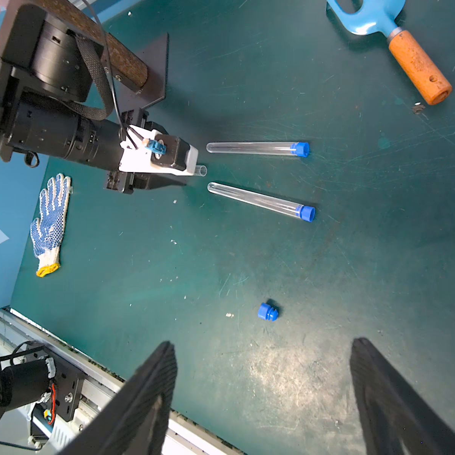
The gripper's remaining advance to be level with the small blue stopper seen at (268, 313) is 5.9 inches.
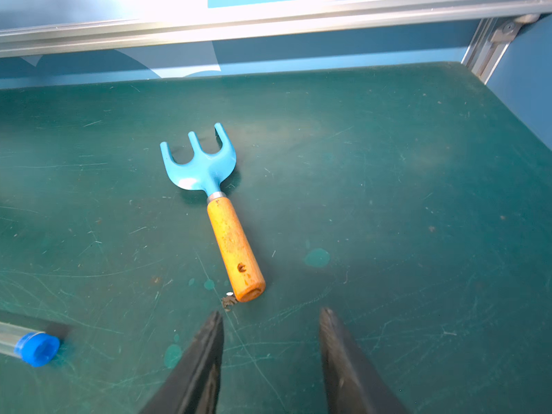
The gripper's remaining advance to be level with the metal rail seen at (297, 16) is 12.8 inches.
